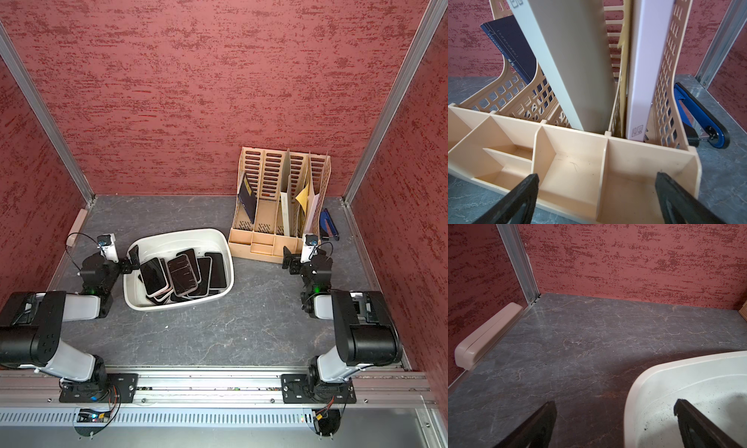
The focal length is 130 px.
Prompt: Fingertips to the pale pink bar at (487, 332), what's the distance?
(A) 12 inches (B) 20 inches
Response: A

